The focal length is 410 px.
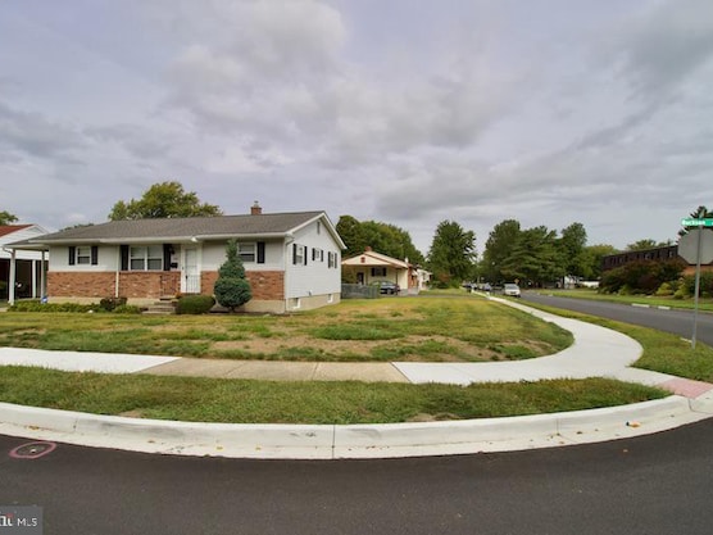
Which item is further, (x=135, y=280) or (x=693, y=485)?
(x=135, y=280)

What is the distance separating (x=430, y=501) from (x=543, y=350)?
7.25m

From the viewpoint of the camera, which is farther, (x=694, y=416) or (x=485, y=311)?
(x=485, y=311)

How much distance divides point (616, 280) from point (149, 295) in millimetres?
48264

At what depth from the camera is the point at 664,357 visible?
8359 millimetres

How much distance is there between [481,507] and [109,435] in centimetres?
395

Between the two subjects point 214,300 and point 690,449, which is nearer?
point 690,449

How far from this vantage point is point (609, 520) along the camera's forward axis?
9.70ft

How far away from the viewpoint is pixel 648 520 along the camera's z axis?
2.95 meters

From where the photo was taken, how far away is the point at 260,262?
18822 millimetres

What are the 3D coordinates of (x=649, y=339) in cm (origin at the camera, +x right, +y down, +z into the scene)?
(818, 201, 1111)

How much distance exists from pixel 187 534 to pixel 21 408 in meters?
3.65

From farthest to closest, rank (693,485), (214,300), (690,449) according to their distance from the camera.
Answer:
(214,300), (690,449), (693,485)

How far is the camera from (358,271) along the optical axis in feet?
148

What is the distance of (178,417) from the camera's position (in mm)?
4678

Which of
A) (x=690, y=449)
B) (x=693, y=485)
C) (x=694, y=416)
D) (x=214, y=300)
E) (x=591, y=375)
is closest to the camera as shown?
(x=693, y=485)

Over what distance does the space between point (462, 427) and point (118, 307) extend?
18.5m

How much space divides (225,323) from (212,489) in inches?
394

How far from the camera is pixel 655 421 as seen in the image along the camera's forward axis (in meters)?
5.11

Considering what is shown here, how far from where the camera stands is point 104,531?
9.37ft

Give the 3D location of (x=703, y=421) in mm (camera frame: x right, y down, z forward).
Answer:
(4506, 2001, 5151)

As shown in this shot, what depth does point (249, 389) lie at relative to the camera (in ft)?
18.6

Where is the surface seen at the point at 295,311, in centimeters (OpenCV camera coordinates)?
(-282, 204, 1892)
